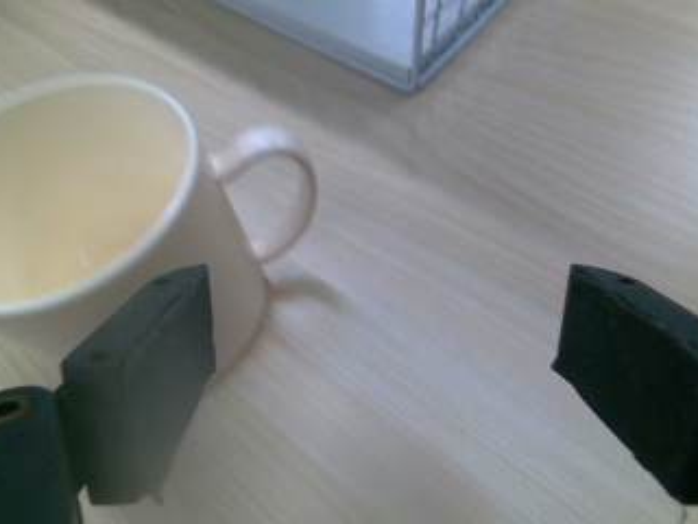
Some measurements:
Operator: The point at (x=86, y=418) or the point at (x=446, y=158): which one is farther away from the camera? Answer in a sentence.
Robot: Checking the point at (x=86, y=418) against the point at (x=446, y=158), the farther from the camera turns out to be the point at (x=446, y=158).
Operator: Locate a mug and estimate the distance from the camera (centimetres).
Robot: (x=57, y=206), 16.5 cm
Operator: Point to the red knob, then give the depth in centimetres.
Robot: I don't see the red knob anywhere in the frame.
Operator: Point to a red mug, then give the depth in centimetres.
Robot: The camera can't see the red mug from here.
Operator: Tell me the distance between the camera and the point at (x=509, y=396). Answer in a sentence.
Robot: Relative to the camera, the point at (x=509, y=396) sits at a depth of 18.2 cm.
